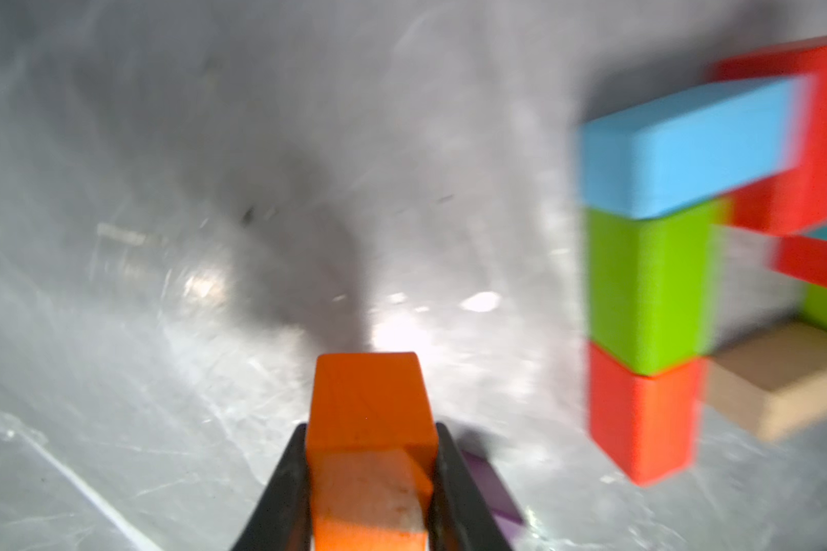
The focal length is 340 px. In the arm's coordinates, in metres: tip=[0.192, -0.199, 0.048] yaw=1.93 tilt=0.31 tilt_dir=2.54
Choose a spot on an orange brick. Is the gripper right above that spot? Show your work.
Orange brick: pixel (644, 411)
Going straight down, the gripper lands at: (384, 438)
Offset right in the image ≈ 0.113 m
Offset up in the image ≈ -0.026 m, ignoring height (the point only appears above the landing spot because of the viewpoint)
Image right, in the arm's axes = (cos(yaw), sin(yaw)) = (cos(1.93), sin(1.93)) = (-0.352, 0.936)
Image up, in the arm's axes = (-sin(yaw), cos(yaw)) = (-0.936, -0.352)
Move = offset right · image right + offset up · image up = 0.113 · (-0.352, 0.936) + (-0.026) · (-0.936, -0.352) = (-0.015, 0.115) m
New position = tip + move = (0.192, -0.199) + (-0.015, 0.115) = (0.177, -0.084) m
Distance to move = √((-0.015)² + 0.115²) = 0.116 m
Lined up (within 0.02 m)? 0.116 ≥ 0.02, so no
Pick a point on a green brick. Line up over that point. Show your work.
Green brick: pixel (651, 260)
Going straight down, the gripper lands at: (384, 438)
Offset right in the image ≈ 0.098 m
Offset up in the image ≈ 0.036 m
Image right, in the arm's axes = (cos(yaw), sin(yaw)) = (cos(1.93), sin(1.93)) = (-0.352, 0.936)
Image up, in the arm's axes = (-sin(yaw), cos(yaw)) = (-0.936, -0.352)
Move = offset right · image right + offset up · image up = 0.098 · (-0.352, 0.936) + 0.036 · (-0.936, -0.352) = (-0.068, 0.079) m
New position = tip + move = (0.192, -0.199) + (-0.068, 0.079) = (0.124, -0.120) m
Distance to move = √((-0.068)² + 0.079²) = 0.104 m
Already lined up (within 0.02 m)? 0.104 ≥ 0.02, so no
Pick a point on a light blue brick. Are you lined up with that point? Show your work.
Light blue brick: pixel (692, 145)
Going straight down, the gripper lands at: (384, 438)
Offset right in the image ≈ 0.102 m
Offset up in the image ≈ 0.072 m
Image right, in the arm's axes = (cos(yaw), sin(yaw)) = (cos(1.93), sin(1.93)) = (-0.352, 0.936)
Image up, in the arm's axes = (-sin(yaw), cos(yaw)) = (-0.936, -0.352)
Move = offset right · image right + offset up · image up = 0.102 · (-0.352, 0.936) + 0.072 · (-0.936, -0.352) = (-0.103, 0.070) m
New position = tip + move = (0.192, -0.199) + (-0.103, 0.070) = (0.089, -0.129) m
Distance to move = √((-0.103)² + 0.070²) = 0.125 m
Lined up (within 0.02 m)? 0.125 ≥ 0.02, so no
